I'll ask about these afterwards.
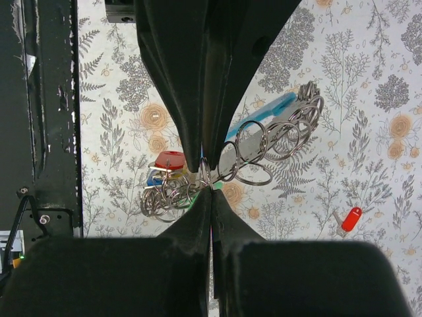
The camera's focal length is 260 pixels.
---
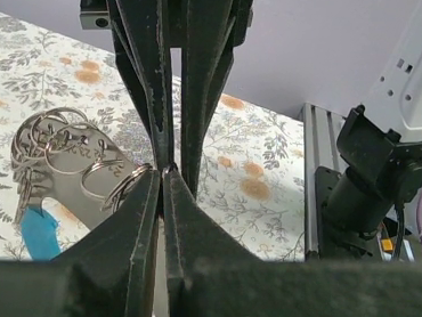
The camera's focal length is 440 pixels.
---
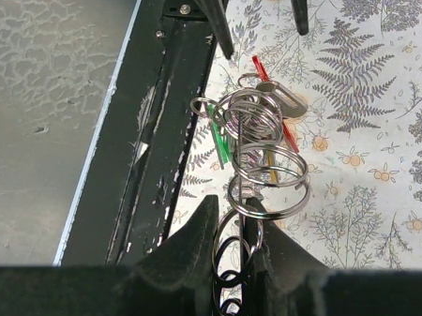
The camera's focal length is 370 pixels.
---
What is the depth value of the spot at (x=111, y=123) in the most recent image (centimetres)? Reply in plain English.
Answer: 49.5 cm, roughly.
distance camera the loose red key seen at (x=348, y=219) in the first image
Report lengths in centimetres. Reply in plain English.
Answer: Depth: 46.5 cm.
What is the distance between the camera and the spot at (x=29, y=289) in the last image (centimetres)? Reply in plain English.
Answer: 3.4 cm or so.
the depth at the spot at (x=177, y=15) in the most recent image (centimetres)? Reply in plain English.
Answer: I'd estimate 51.7 cm.
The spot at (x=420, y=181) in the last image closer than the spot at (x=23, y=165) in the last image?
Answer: Yes.
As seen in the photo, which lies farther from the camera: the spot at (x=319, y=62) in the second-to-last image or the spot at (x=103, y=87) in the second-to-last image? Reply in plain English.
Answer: The spot at (x=319, y=62) in the second-to-last image is deeper.
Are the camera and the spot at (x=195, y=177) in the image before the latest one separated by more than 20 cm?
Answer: No.
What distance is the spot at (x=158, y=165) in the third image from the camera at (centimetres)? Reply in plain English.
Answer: Depth: 46.5 cm.
